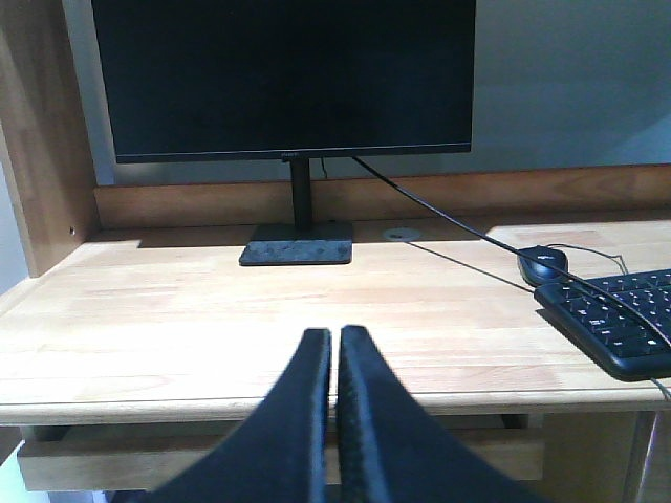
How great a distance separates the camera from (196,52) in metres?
0.735

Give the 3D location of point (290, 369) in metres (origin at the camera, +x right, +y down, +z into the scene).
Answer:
(-0.009, 0.025, 0.095)

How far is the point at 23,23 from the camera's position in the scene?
731mm

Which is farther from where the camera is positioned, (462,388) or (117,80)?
(117,80)

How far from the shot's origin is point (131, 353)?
56.3 cm

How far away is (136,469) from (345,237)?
460mm

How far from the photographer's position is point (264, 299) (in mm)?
675

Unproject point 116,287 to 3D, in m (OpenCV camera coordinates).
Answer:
(-0.307, 0.074, 0.722)

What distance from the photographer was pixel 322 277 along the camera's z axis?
73.1 centimetres

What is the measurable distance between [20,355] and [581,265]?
2.344 feet

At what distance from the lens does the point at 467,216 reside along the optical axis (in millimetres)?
949

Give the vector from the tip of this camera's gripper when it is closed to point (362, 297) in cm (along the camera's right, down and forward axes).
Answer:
(3.0, 5.1, 55.3)

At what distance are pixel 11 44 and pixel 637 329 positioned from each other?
2.751ft

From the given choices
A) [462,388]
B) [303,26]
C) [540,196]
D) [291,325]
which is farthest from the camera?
[540,196]

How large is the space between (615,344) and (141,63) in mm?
689

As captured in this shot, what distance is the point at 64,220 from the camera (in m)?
0.837

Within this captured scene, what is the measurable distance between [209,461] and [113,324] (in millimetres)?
615

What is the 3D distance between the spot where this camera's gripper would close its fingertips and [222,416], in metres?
0.410

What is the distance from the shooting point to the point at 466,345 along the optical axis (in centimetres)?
56.0

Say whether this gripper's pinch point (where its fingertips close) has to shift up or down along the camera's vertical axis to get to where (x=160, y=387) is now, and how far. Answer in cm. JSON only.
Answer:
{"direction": "down", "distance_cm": 11.8}

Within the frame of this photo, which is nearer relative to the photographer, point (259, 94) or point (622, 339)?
point (622, 339)

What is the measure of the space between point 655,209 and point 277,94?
71.0 centimetres

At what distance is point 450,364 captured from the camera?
0.529 meters

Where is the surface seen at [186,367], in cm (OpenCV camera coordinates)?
(-15.7, 13.7, 53.7)

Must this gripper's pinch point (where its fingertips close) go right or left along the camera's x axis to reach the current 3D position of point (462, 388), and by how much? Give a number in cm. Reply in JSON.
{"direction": "right", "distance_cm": 11.7}

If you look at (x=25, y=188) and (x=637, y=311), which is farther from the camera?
(x=25, y=188)

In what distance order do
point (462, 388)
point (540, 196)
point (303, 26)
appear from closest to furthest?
1. point (462, 388)
2. point (303, 26)
3. point (540, 196)
